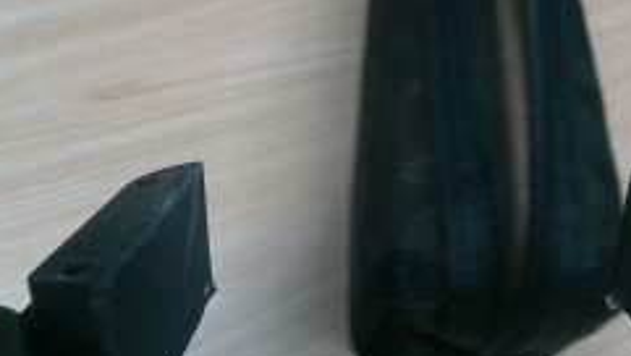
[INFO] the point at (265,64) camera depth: 0.23 m.
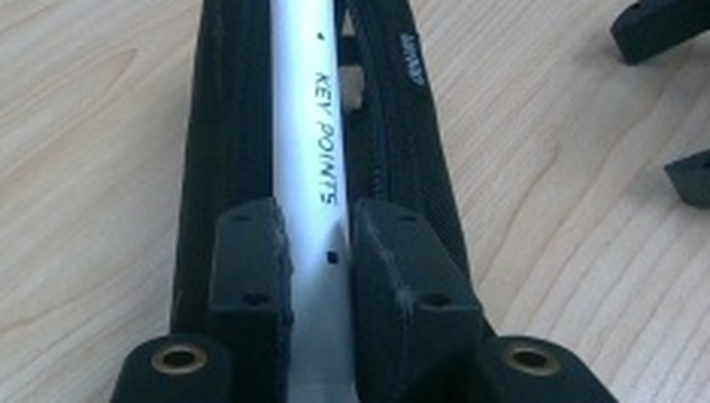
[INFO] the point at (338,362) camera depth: 0.10 m.
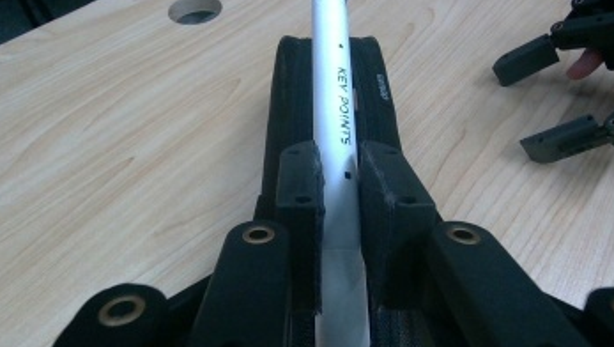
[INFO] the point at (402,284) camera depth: 0.08 m.
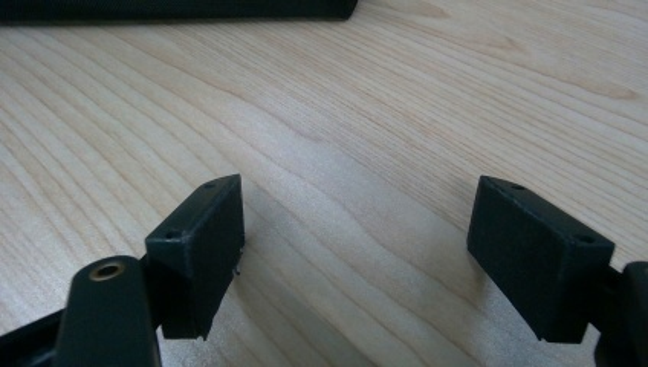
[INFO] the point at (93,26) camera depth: 0.15 m.
